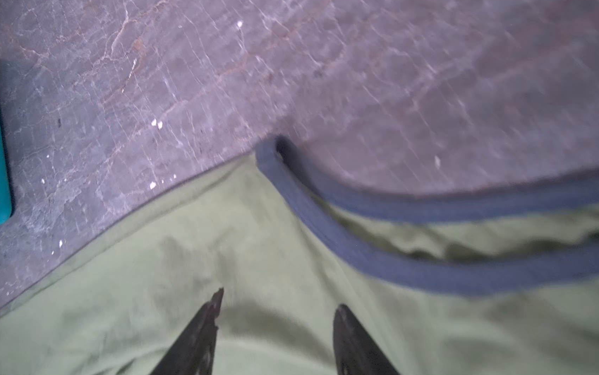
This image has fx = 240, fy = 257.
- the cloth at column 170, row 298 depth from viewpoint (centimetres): 20.2
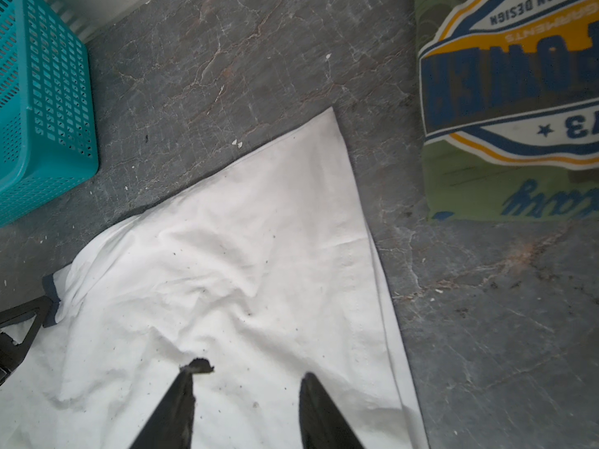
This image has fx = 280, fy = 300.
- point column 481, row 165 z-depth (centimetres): 19.4
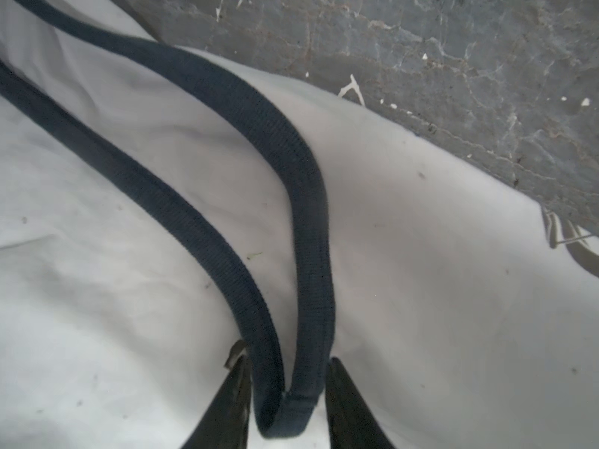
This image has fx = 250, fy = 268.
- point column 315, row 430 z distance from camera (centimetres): 11.9
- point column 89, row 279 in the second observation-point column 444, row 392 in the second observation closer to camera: point column 444, row 392 in the second observation
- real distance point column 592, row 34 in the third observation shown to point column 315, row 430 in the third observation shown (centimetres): 27.4
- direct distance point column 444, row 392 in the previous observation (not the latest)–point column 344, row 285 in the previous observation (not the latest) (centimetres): 9.2
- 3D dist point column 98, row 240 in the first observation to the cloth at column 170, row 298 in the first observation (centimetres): 9.7
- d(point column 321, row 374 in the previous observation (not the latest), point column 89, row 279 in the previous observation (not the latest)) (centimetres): 31.0
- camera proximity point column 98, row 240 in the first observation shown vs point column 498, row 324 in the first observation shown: point column 498, row 324 in the first observation shown
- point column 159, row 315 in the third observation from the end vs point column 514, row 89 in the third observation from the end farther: point column 159, row 315 in the third observation from the end
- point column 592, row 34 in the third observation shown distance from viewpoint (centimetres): 16.6
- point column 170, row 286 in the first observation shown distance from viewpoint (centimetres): 20.2
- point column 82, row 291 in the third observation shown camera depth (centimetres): 9.9
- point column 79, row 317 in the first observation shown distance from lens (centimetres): 22.6
